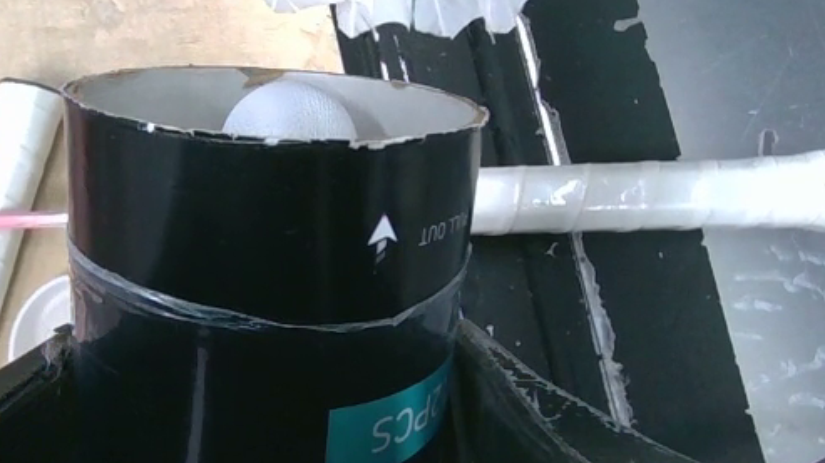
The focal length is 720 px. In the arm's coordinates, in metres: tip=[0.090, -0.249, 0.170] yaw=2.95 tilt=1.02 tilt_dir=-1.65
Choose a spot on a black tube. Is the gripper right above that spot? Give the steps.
Black tube: at (266, 256)
Going straight down, the gripper lands at: (282, 338)
Error right in the image ≈ 0.011 m, after correcting for the viewing angle (in raw pixels, the point is left of the landing spot)
Error up in the image ≈ 0.009 m
Image right, in the arm's axes = (cos(yaw), sin(yaw)) = (cos(2.95), sin(2.95)) = (-0.982, 0.190)
Image up, in the arm's axes = (-sin(yaw), cos(yaw)) = (-0.190, -0.982)
Move = error right * image right + error up * image up = 0.011 * (-0.982, 0.190) + 0.009 * (-0.190, -0.982) = (-0.013, -0.007) m
Goal = tip + move = (0.090, -0.249) + (-0.013, -0.007) = (0.077, -0.256) m
Length of the move = sqrt((-0.013)^2 + (-0.007)^2) = 0.015 m
Lined up (within 0.02 m)? 0.015 < 0.02, so yes
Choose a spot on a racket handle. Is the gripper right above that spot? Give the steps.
Racket handle: at (760, 193)
Going straight down, the gripper lands at: (282, 338)
Error right in the image ≈ 0.148 m
Error up in the image ≈ 0.054 m
Image right, in the arm's axes = (cos(yaw), sin(yaw)) = (cos(2.95), sin(2.95)) = (-0.982, 0.190)
Image up, in the arm's axes = (-sin(yaw), cos(yaw)) = (-0.190, -0.982)
Move = error right * image right + error up * image up = 0.148 * (-0.982, 0.190) + 0.054 * (-0.190, -0.982) = (-0.156, -0.025) m
Goal = tip + move = (0.090, -0.249) + (-0.156, -0.025) = (-0.066, -0.274) m
Length of the move = sqrt((-0.156)^2 + (-0.025)^2) = 0.158 m
Lined up (within 0.02 m)? 0.158 >= 0.02, so no
